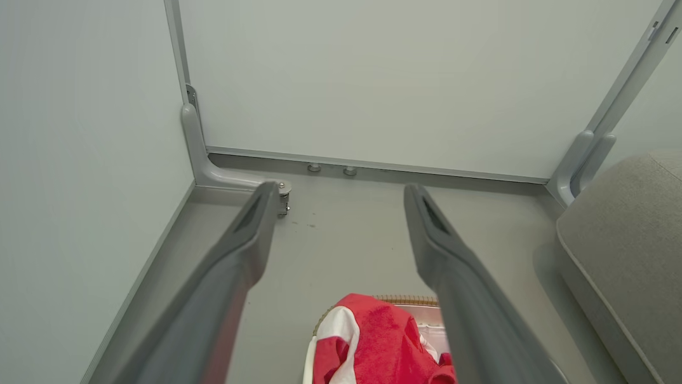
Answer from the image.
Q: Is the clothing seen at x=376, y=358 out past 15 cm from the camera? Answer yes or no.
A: yes
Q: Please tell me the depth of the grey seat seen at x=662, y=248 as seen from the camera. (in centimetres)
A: 44.0
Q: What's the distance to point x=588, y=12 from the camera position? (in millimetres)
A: 585
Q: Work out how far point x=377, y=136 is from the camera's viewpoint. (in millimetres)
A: 756
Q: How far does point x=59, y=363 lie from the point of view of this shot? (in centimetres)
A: 32.3
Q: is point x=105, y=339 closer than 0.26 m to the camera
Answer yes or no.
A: no
